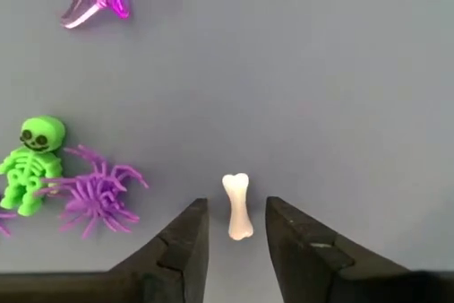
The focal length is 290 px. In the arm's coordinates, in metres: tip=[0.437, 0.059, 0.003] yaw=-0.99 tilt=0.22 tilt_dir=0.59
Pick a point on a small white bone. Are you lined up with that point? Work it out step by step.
Small white bone: at (237, 205)
Where the gripper would land: (240, 211)
Offset right in the picture: about -0.001 m
Offset up in the picture: about 0.003 m
Picture right, in the arm's axes = (cos(yaw), sin(yaw)) = (cos(-0.99), sin(-0.99)) = (0.549, -0.836)
Picture up, in the arm's axes = (-sin(yaw), cos(yaw)) = (0.836, 0.549)
Move = offset right * picture right + offset up * picture up = -0.001 * (0.549, -0.836) + 0.003 * (0.836, 0.549) = (0.002, 0.002) m
Target = tip + move = (0.437, 0.059) + (0.002, 0.002) = (0.439, 0.061) m
Length of the move = sqrt(0.002^2 + 0.002^2) = 0.003 m
Lined up (within 0.02 m)? 0.003 < 0.02, so yes
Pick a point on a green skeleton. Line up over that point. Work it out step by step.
Green skeleton: at (30, 165)
Where the gripper would land: (240, 211)
Offset right in the picture: about -0.069 m
Offset up in the picture: about 0.019 m
Picture right, in the arm's axes = (cos(yaw), sin(yaw)) = (cos(-0.99), sin(-0.99)) = (0.549, -0.836)
Picture up, in the arm's axes = (-sin(yaw), cos(yaw)) = (0.836, 0.549)
Move = offset right * picture right + offset up * picture up = -0.069 * (0.549, -0.836) + 0.019 * (0.836, 0.549) = (-0.022, 0.068) m
Target = tip + move = (0.437, 0.059) + (-0.022, 0.068) = (0.415, 0.127) m
Length of the move = sqrt((-0.022)^2 + 0.068^2) = 0.071 m
Lined up to begin with (within 0.02 m)? 0.071 >= 0.02, so no
